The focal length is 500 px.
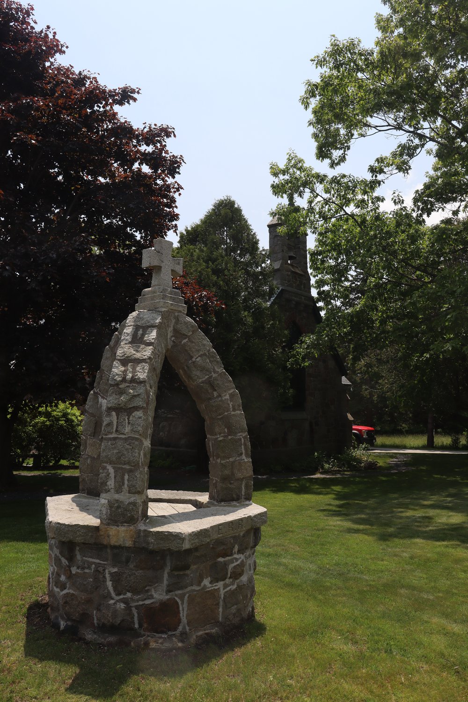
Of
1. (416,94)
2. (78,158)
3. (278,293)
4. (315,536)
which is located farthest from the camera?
(278,293)

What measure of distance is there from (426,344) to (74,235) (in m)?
10.8

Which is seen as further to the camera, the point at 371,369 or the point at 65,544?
the point at 371,369

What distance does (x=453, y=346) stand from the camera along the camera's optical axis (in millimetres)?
11578

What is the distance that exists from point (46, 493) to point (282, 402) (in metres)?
7.59

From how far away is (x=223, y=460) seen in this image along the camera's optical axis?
541cm

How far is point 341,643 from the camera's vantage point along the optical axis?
15.1 ft

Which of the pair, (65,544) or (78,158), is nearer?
(65,544)

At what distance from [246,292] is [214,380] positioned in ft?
35.6

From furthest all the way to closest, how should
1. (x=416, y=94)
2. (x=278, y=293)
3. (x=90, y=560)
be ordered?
1. (x=278, y=293)
2. (x=416, y=94)
3. (x=90, y=560)

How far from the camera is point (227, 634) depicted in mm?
4613

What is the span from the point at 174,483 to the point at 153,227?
22.4 ft

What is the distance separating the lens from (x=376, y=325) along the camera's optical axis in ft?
53.5

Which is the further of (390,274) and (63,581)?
(390,274)

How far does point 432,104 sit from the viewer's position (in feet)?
43.2

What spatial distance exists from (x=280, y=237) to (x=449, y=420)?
16.1 metres

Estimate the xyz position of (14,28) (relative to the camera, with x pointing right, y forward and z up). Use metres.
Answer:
(-4.94, 11.23, 7.25)

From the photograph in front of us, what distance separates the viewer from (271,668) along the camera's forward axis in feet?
13.5

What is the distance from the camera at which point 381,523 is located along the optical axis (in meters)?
9.70

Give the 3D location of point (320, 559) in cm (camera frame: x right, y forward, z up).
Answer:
(125, 727, -302)

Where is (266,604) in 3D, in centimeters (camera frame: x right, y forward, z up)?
(36, 539, -274)

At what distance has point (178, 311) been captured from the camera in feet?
17.3

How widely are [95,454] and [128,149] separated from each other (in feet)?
27.8
